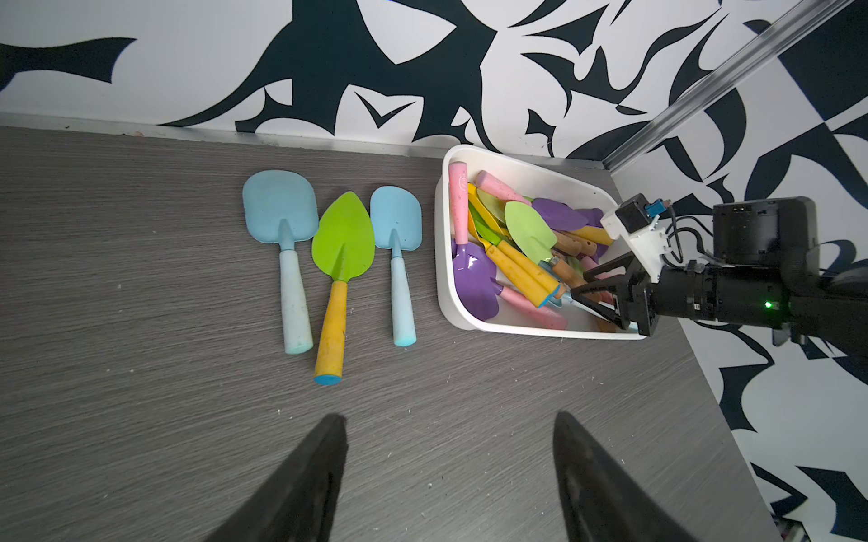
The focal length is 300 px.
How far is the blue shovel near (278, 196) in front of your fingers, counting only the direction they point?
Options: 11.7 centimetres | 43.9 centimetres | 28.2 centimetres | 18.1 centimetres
28.2 centimetres
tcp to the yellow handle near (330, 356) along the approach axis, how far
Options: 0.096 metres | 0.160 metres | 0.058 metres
0.160 metres
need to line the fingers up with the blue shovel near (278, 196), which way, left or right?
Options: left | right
left
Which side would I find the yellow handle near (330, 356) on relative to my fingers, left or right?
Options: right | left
left
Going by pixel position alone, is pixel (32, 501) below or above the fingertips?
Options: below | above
below
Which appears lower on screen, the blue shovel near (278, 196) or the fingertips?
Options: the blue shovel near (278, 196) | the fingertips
the fingertips
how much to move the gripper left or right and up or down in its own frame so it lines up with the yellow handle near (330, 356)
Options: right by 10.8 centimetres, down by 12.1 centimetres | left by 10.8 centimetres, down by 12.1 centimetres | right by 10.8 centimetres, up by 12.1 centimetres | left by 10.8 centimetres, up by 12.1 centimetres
left by 10.8 centimetres, down by 12.1 centimetres
